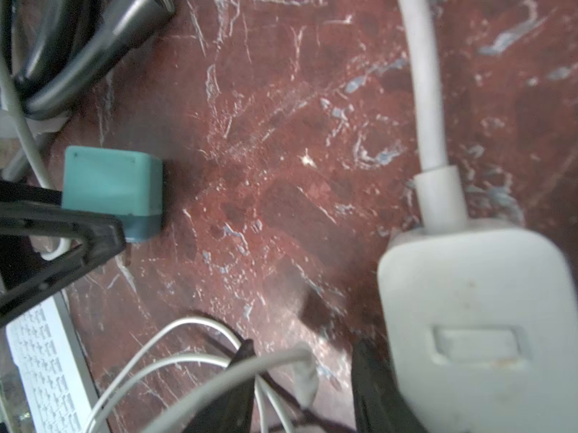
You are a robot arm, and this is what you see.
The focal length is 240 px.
Determine the distance from the surface at 477,162 to the surface at 397,388. (in inches) A rough figure will do. Don't use digits.
=> Three inches
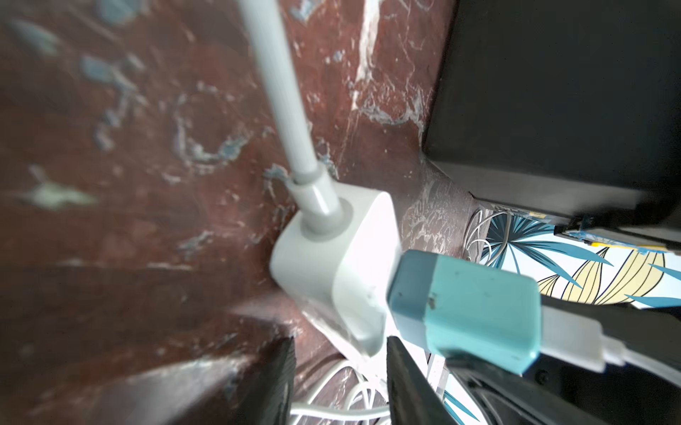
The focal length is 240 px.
Determine the distance from the surface at 417,327 to the surface at 219,285. (in inches) A rough figure will do. Don't use digits.
=> Three inches
